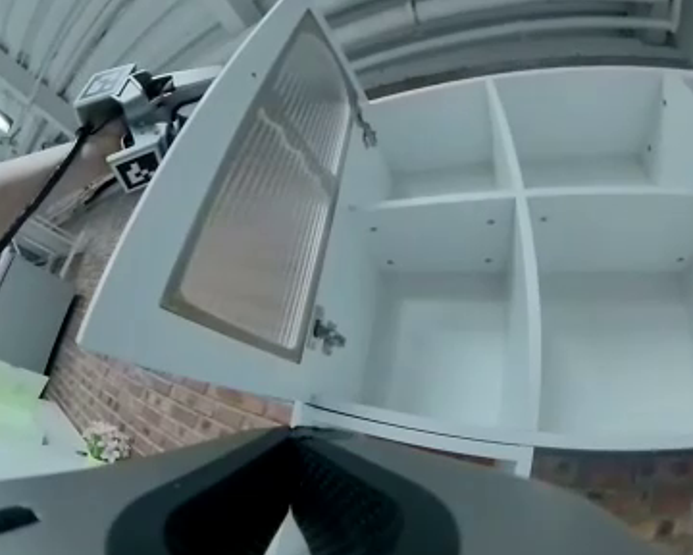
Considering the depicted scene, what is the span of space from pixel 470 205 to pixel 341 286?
0.238 metres

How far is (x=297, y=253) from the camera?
368 millimetres

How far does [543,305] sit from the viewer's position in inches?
21.49

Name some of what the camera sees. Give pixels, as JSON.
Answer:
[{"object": "ribbed glass panel", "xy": [256, 178]}]

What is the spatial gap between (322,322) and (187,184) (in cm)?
27.1

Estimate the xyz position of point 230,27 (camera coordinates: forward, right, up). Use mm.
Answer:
(1061, -497, 1201)

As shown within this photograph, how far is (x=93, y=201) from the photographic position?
242.4cm

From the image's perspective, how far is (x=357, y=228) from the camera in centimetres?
54.0

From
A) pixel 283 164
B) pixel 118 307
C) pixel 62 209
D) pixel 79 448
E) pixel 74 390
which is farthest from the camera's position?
pixel 62 209

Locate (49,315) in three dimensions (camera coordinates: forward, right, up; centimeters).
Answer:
(130.2, -194.8, -24.5)

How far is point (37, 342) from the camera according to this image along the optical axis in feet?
4.021

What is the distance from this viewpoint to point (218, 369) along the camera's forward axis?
0.246 meters

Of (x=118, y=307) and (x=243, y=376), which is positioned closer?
(x=118, y=307)

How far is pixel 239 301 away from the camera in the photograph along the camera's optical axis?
0.275m

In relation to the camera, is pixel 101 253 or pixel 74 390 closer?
pixel 74 390

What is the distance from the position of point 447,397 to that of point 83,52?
278.4 cm

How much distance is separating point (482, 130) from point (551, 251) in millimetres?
328

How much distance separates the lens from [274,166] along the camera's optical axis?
0.329 metres
